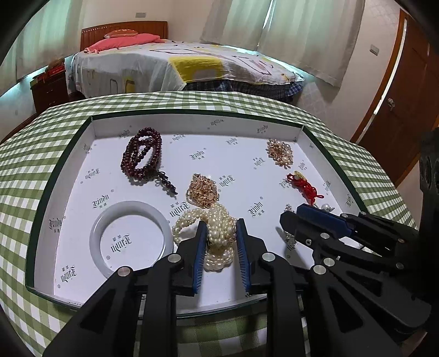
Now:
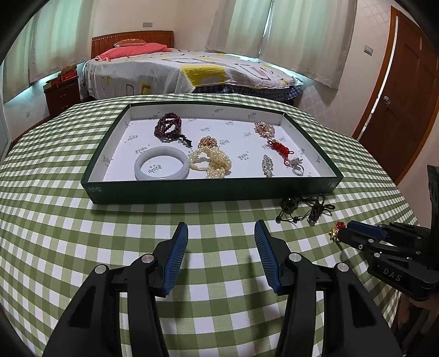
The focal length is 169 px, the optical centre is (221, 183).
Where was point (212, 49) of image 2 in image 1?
[207, 40]
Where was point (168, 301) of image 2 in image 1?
out of view
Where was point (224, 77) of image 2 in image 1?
[222, 71]
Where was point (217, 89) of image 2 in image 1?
[213, 85]
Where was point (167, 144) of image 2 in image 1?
[139, 189]
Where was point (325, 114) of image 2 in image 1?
[326, 112]
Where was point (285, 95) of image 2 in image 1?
[285, 91]
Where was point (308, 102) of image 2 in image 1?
[308, 99]
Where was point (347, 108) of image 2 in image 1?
[349, 108]
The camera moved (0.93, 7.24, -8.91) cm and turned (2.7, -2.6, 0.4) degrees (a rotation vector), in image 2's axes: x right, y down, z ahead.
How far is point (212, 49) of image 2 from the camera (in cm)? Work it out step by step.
Match in image 1: (207, 40)
Lens distortion: too large to triangulate
Depth by eye ≈ 167.4 cm
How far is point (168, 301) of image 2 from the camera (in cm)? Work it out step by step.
Match in image 1: out of view, so can't triangulate
Depth by eye ≈ 10.5 cm
